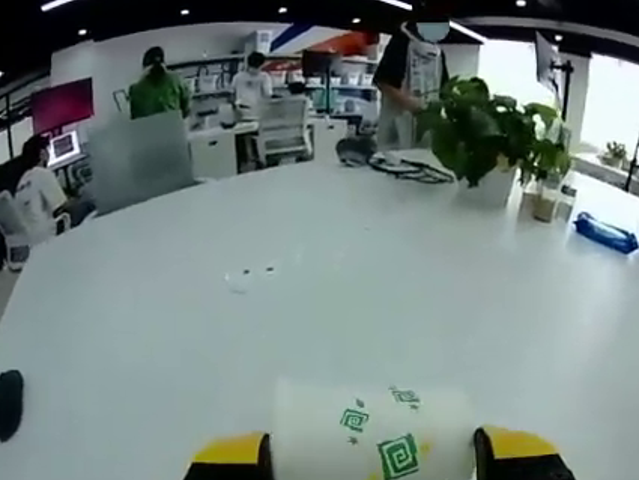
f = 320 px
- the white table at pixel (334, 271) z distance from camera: 43.8 centimeters
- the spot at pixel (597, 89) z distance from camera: 324.5 centimeters
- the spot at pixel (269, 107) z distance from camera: 275.7 centimeters
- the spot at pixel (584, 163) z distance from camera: 242.4 centimeters
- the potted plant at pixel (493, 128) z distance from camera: 56.5 centimeters
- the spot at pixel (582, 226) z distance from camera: 56.1 centimeters
